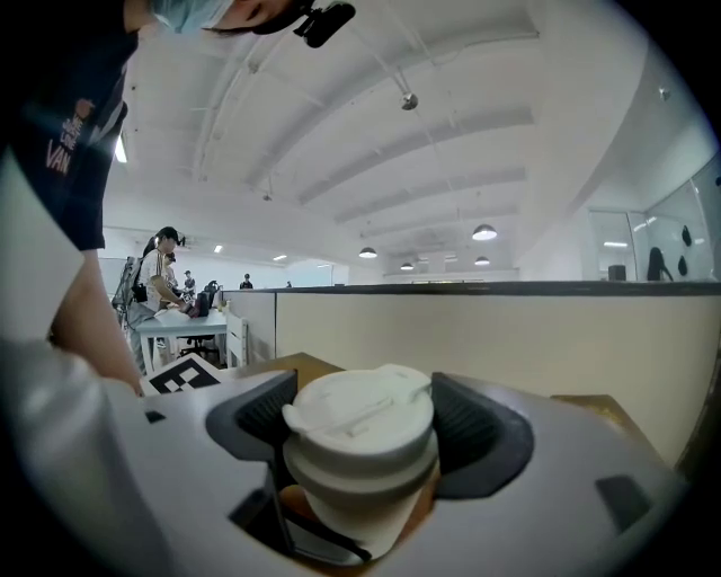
3D dist the spot at x=497, y=247 to the spot at x=301, y=151: 5.8 m
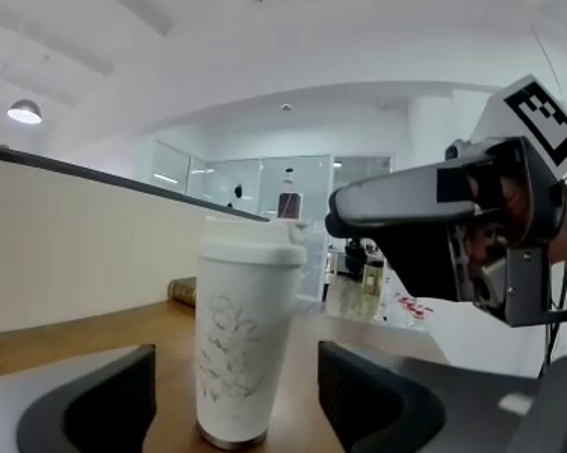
3D dist the spot at x=165, y=123 to the spot at x=347, y=272: 4.3 m
